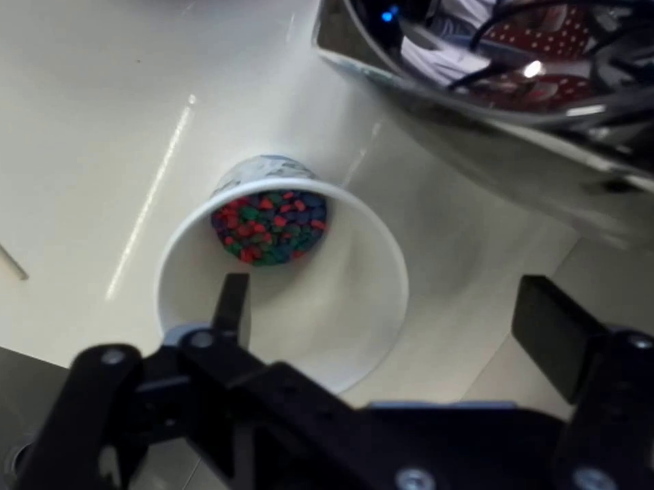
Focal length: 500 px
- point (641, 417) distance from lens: 8.8 cm
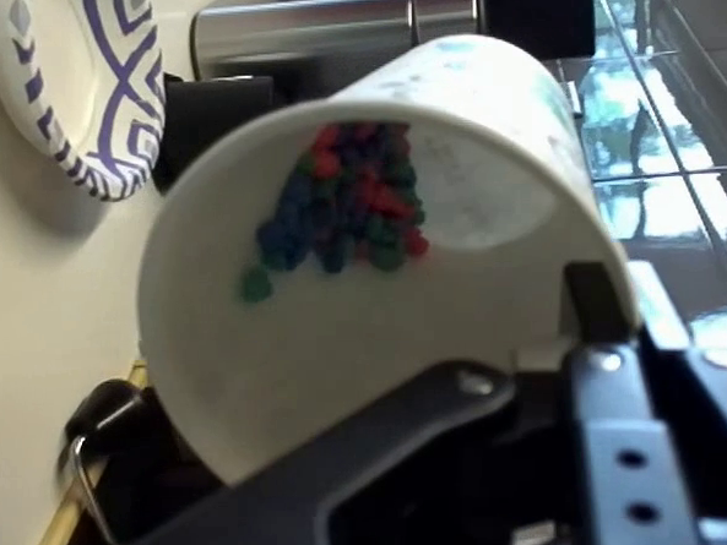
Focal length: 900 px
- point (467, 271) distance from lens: 21.5 cm
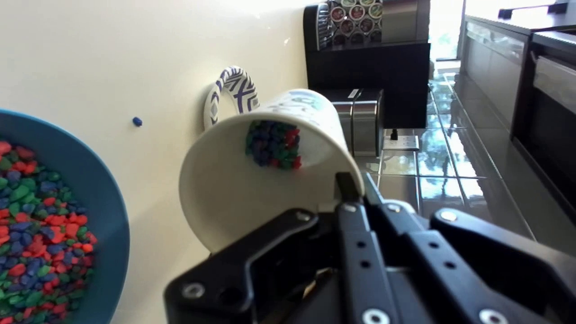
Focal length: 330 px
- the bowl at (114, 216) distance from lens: 23.5 cm
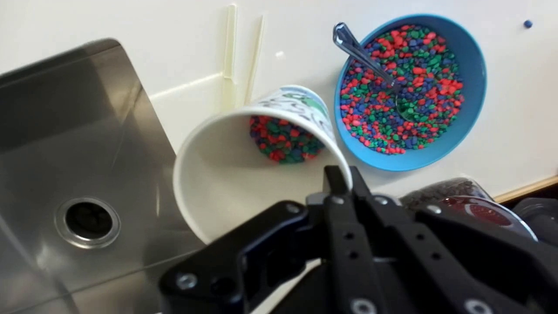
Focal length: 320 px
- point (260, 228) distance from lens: 11.0 cm
